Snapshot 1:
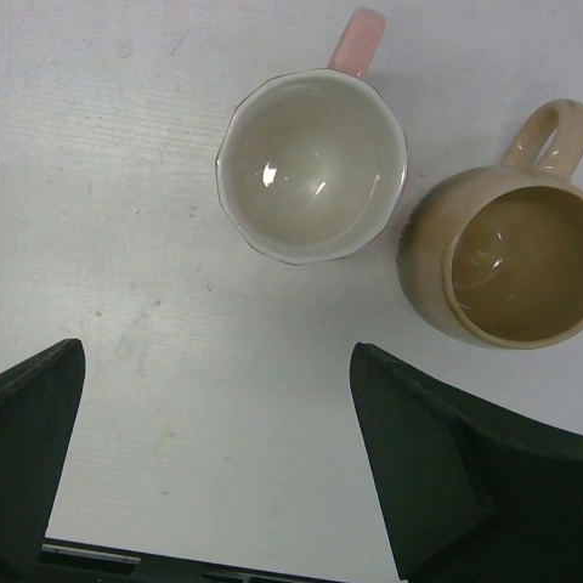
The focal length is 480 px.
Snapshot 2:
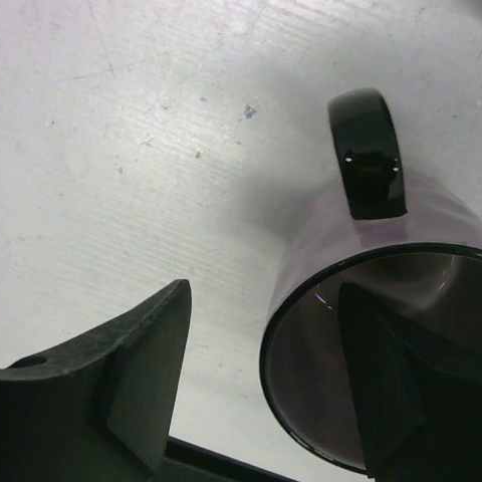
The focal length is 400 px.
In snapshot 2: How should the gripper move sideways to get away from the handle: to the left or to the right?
Left.
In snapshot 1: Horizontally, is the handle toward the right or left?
Right.
